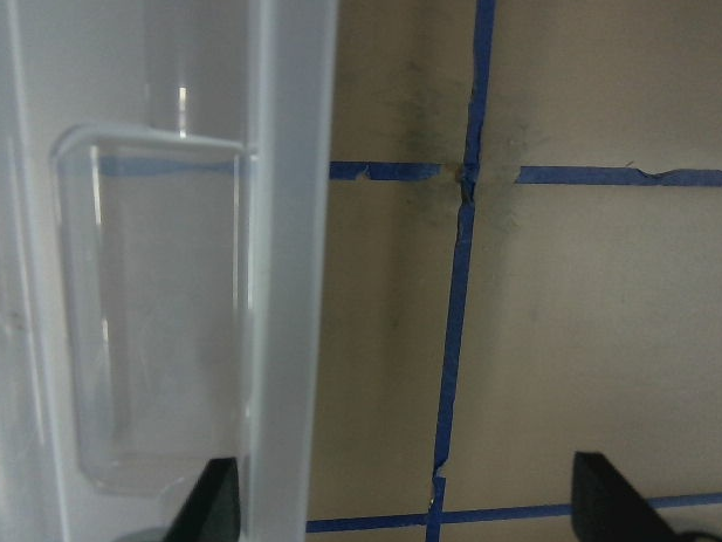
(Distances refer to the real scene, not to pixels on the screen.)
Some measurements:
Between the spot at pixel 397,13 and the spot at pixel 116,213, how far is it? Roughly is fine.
~18 centimeters
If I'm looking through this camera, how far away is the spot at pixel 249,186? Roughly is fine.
~29 centimeters
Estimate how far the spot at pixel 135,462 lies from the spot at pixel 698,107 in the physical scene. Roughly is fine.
~40 centimeters
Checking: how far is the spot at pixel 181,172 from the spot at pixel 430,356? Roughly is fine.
~18 centimeters
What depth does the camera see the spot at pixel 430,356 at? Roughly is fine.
~34 centimeters
